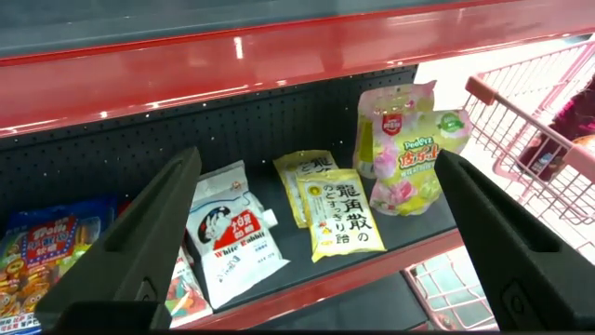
(1) Checking: how far is the spot at pixel (x=510, y=232) from my camera right now?
[A] 85 mm [B] 161 mm
Solution: A
(2) Distance from the spot at pixel (x=377, y=244) to the spot at pixel (x=467, y=185)?
[A] 233 mm [B] 922 mm [C] 463 mm
Solution: C
(3) Give the 3D distance separating the spot at pixel (x=353, y=90) and the spot at pixel (x=373, y=222).
[A] 155 mm [B] 285 mm [C] 523 mm
Solution: B
(4) Depth to the spot at pixel (x=377, y=244), please.
[A] 546 mm [B] 299 mm
Solution: A
